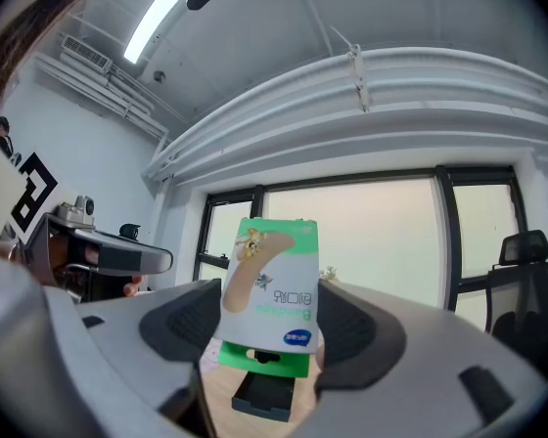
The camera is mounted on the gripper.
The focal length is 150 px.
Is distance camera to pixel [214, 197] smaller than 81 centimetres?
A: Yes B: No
B
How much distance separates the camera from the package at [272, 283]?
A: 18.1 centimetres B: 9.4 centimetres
B
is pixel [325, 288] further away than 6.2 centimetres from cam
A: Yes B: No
A
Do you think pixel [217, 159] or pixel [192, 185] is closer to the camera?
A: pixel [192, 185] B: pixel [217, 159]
B
